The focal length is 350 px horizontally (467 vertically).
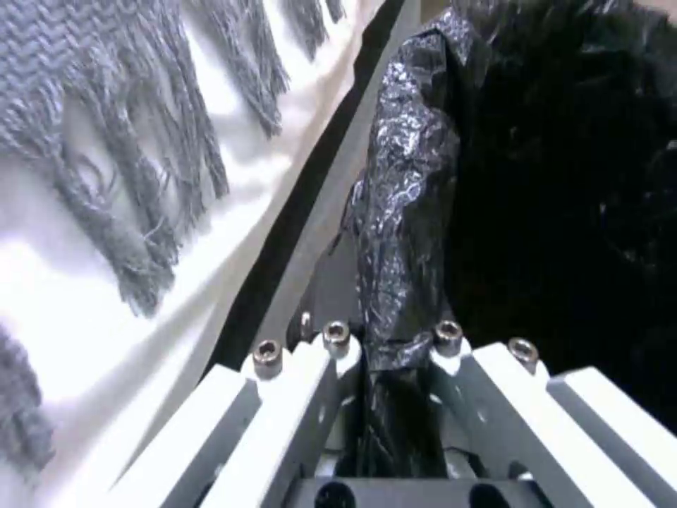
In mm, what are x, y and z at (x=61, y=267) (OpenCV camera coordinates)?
(-126, 5, 154)

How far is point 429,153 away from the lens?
113 millimetres

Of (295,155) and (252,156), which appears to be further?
(295,155)

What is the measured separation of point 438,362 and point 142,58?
189mm

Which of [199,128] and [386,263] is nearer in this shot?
[386,263]

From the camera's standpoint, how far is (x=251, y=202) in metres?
0.269

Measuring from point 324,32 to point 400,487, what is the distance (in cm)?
33.1

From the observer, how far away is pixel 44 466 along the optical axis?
0.464 ft

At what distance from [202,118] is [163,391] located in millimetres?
129

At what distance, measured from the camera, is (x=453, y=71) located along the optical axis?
141mm

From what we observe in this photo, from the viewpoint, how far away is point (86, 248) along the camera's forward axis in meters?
0.160

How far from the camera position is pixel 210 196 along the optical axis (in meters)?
0.229

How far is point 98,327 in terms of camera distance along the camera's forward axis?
162 millimetres

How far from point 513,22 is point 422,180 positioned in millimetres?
85

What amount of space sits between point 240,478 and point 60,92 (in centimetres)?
16.2

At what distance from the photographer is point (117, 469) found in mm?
174

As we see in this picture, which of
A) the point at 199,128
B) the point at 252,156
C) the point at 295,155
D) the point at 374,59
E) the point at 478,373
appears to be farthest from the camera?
the point at 374,59

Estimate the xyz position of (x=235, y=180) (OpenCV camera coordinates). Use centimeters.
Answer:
(-7.5, -4.0, 25.1)

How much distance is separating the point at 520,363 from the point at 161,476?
7.7cm

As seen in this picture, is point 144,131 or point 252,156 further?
point 252,156

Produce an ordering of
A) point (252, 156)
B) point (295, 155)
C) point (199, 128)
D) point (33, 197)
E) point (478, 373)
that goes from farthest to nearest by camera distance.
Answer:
point (295, 155)
point (252, 156)
point (199, 128)
point (33, 197)
point (478, 373)

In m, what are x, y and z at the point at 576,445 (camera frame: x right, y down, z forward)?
(0.043, 0.026, 0.061)

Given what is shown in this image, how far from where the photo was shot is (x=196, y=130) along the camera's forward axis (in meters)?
0.216
